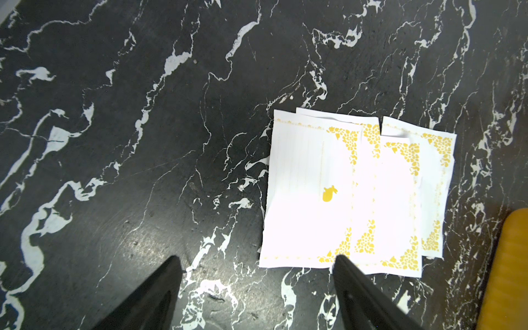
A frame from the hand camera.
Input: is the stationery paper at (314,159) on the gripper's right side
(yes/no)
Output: Yes.
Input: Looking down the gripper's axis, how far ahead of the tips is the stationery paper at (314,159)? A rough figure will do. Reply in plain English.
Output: 0.11 meters along the approach axis.
